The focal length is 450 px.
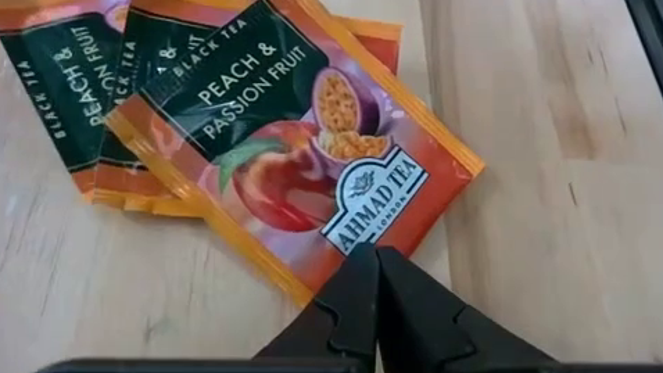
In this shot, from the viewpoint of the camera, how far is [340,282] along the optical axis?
0.084 meters

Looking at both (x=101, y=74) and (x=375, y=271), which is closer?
(x=375, y=271)

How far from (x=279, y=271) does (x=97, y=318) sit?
0.168 feet

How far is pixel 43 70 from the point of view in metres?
0.140

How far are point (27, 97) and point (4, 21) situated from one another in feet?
0.081

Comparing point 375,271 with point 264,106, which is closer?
point 375,271

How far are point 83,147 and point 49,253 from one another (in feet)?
0.103

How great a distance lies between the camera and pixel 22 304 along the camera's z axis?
121 millimetres

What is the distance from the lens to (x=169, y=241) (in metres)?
0.135

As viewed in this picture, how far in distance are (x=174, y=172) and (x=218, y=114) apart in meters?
0.021

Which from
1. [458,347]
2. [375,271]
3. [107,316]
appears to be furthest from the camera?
[107,316]

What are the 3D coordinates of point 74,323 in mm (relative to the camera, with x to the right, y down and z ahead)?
(-70, 37, 121)

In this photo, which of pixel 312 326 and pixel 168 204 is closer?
pixel 312 326

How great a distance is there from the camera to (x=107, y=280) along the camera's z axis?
0.127m

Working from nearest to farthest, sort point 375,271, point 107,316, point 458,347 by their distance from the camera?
point 458,347 < point 375,271 < point 107,316

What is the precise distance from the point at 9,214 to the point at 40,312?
3.1 centimetres

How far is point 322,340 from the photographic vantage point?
0.203ft

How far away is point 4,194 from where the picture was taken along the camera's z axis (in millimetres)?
131

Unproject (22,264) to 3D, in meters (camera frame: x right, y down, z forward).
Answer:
(-0.086, 0.022, 0.125)

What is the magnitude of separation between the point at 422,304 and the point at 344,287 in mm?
14

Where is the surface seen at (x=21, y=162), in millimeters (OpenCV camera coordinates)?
(-93, -7, 135)

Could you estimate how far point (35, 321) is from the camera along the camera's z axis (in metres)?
0.120

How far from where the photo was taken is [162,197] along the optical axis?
0.419 feet
